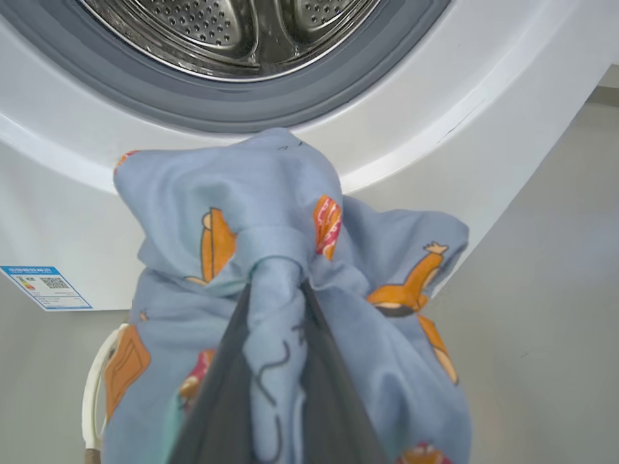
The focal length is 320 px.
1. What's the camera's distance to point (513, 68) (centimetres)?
23.2 centimetres
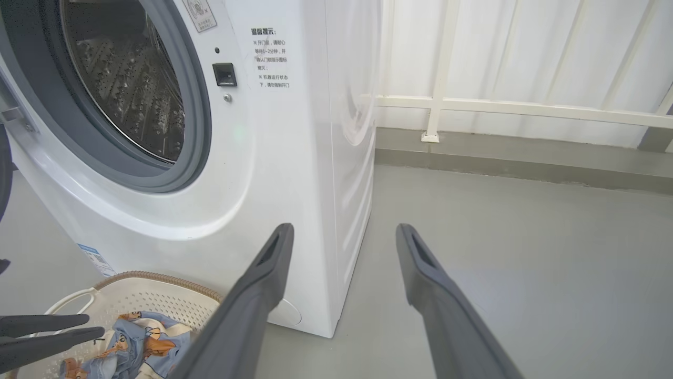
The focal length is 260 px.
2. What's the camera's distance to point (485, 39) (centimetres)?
87.7 centimetres
